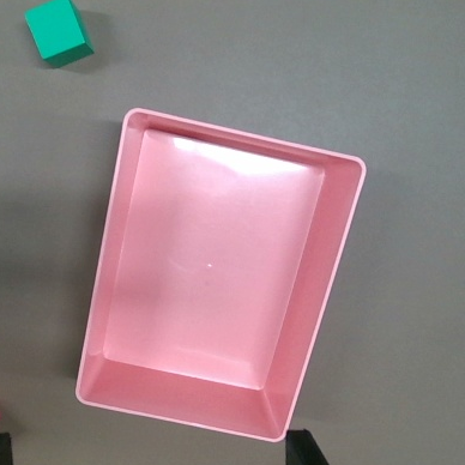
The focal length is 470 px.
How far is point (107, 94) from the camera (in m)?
0.530
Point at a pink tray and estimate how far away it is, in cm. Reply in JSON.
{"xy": [229, 219], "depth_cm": 56.1}
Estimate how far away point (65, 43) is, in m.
0.471
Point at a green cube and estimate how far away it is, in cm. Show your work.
Position in the image: (55, 24)
Edge pixels: (35, 42), (81, 23)
Apparent size = √((81 − 35)² + (42 − 23)²) = 50 px
True size ≈ 5.2 cm
Depth = focal length × true size / apparent size = 470 × 5.2 / 50 = 48.9 cm
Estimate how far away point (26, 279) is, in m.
0.586
